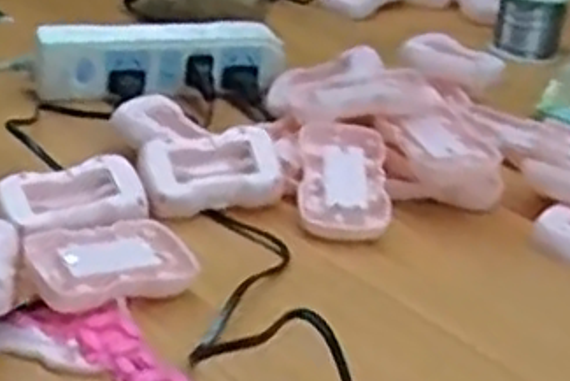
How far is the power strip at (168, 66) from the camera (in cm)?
75.1
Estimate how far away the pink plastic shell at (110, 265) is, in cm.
53.0
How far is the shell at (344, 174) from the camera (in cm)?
62.2
